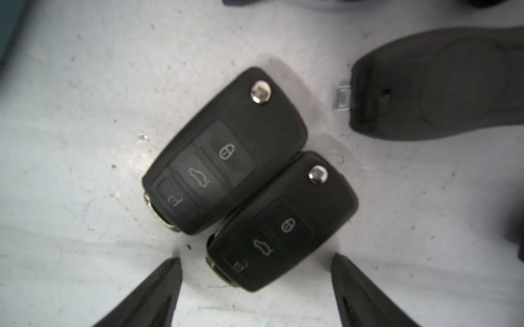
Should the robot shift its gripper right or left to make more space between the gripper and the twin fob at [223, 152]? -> right
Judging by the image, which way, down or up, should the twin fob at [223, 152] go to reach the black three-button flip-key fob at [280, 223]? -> down
